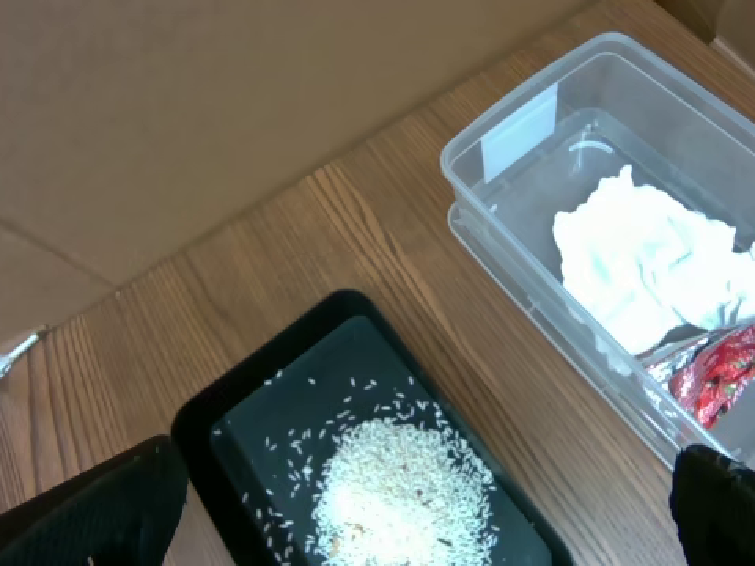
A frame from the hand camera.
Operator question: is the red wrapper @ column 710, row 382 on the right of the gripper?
yes
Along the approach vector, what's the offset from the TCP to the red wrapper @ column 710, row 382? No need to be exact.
That'd be 0.23 m.
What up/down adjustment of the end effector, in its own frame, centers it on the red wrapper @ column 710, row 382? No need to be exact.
Move the gripper 0.15 m down.
